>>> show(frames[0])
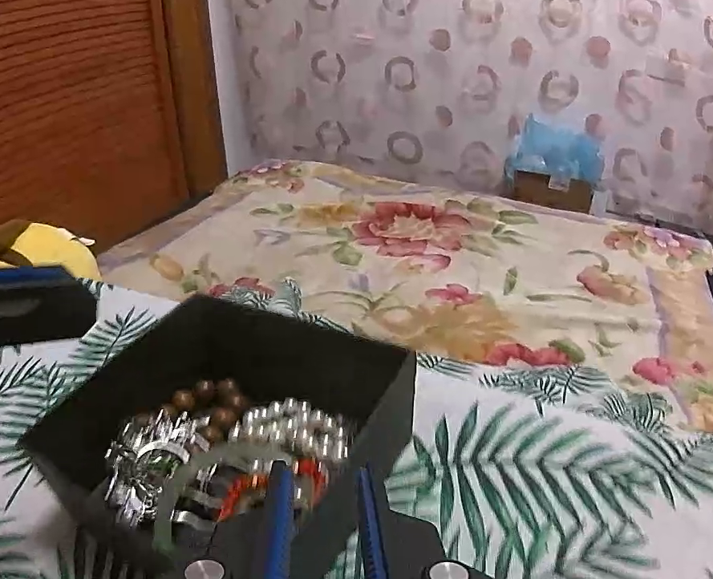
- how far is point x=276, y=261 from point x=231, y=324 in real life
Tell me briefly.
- Point x=231, y=324 and point x=276, y=261 are 30.6 inches apart.
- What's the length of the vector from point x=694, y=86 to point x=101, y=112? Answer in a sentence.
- The segment joining point x=694, y=86 and point x=101, y=112 has a length of 77.4 inches.
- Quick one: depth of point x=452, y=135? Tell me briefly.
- In camera coordinates, point x=452, y=135 has a depth of 77.4 inches.
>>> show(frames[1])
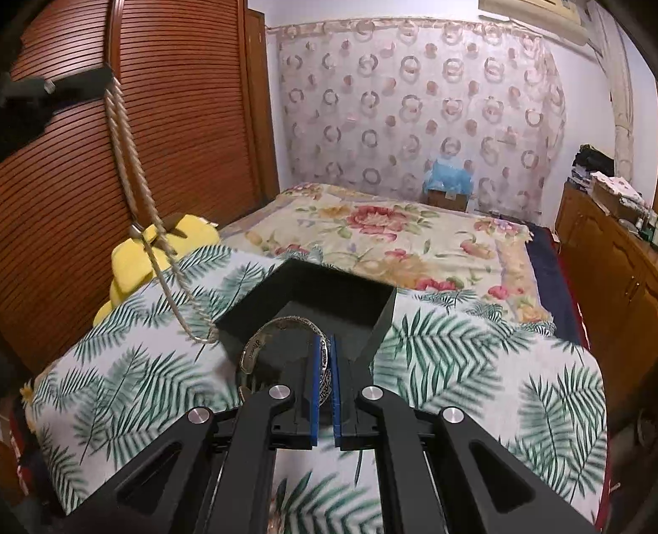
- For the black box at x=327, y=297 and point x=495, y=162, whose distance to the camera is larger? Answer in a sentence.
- Of the black box at x=327, y=297 and point x=495, y=162, the more remote from the camera is point x=495, y=162.
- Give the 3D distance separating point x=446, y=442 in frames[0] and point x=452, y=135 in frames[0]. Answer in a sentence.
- Point x=446, y=442 in frames[0] and point x=452, y=135 in frames[0] sit about 75.2 inches from each other.
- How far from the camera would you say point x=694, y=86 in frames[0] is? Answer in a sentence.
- Relative to the camera, point x=694, y=86 in frames[0] sits at a depth of 57.0 inches.
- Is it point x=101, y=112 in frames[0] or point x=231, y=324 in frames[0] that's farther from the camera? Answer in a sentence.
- From the camera's viewpoint, the farther of point x=101, y=112 in frames[0] and point x=231, y=324 in frames[0] is point x=101, y=112 in frames[0].
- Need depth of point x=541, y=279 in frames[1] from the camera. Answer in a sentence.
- In camera coordinates, point x=541, y=279 in frames[1] has a depth of 29.1 inches.
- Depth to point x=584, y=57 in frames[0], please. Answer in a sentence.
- From where the picture was taken, point x=584, y=57 in frames[0] is about 63.7 inches away.
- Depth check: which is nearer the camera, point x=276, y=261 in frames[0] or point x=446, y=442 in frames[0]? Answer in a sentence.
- Measured from the camera, the closer of point x=276, y=261 in frames[0] and point x=446, y=442 in frames[0] is point x=446, y=442 in frames[0].
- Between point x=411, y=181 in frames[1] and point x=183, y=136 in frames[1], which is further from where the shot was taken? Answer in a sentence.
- Of point x=183, y=136 in frames[1] and point x=411, y=181 in frames[1], the one with the larger depth is point x=411, y=181 in frames[1].
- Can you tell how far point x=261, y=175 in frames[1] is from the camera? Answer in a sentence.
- Measured from the camera, point x=261, y=175 in frames[1] is 53.6 inches away.
